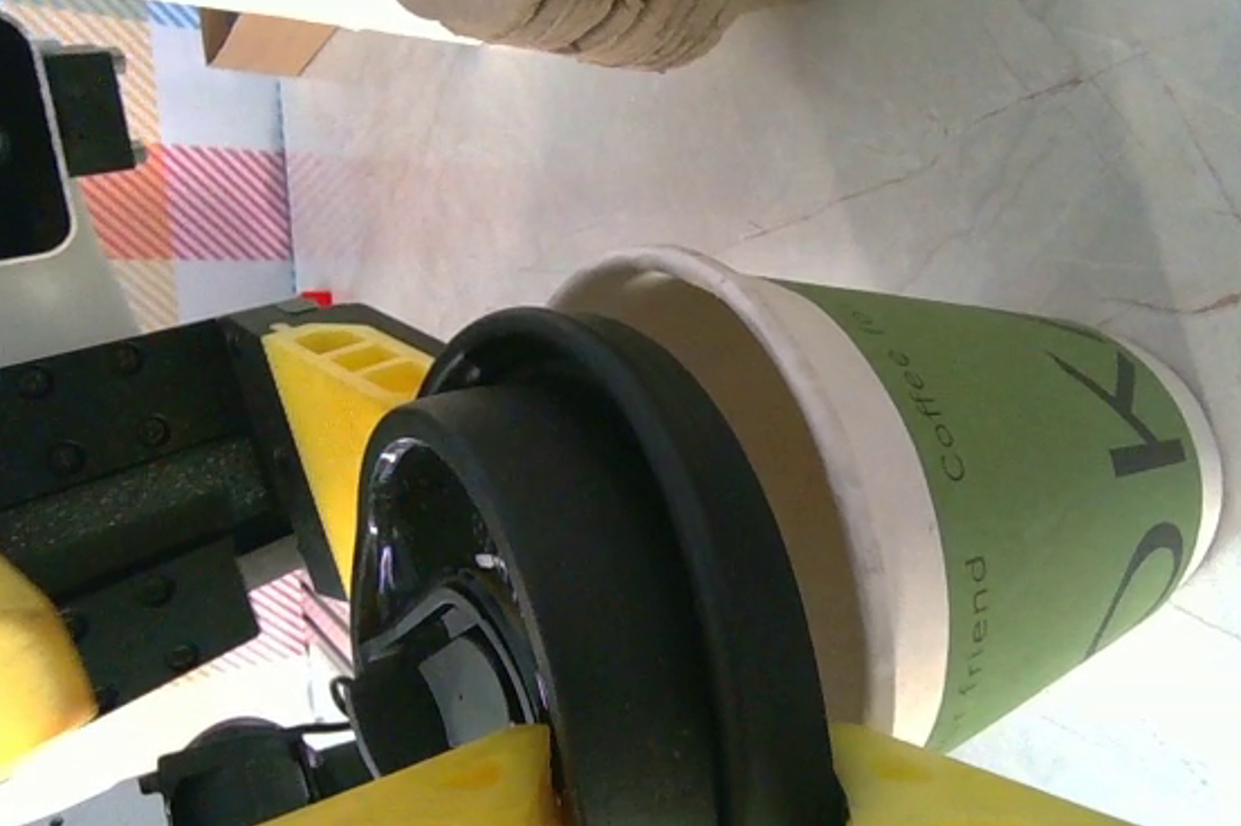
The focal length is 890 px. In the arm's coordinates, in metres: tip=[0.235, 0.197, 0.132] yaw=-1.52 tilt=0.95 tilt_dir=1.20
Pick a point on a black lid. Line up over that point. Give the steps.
Black lid: pixel (573, 640)
Going straight down, the gripper lands at: (1177, 576)
Error right in the picture: about 0.007 m, ignoring height (the point only appears left of the landing spot because of the viewpoint)
Error up in the picture: about 0.021 m, ignoring height (the point only appears below the landing spot because of the viewpoint)
Picture right, in the arm's axes = (cos(yaw), sin(yaw)) = (cos(-1.52), sin(-1.52)) = (0.051, -0.999)
Picture up, in the arm's axes = (-sin(yaw), cos(yaw)) = (0.999, 0.051)
Move = error right * picture right + error up * picture up = 0.007 * (0.051, -0.999) + 0.021 * (0.999, 0.051) = (0.021, -0.006) m
Target = tip + move = (0.235, 0.197) + (0.021, -0.006) = (0.256, 0.191) m
Distance to move = sqrt(0.021^2 + (-0.006)^2) = 0.022 m
Lined up before moving (within 0.02 m)? 0.022 >= 0.02, so no
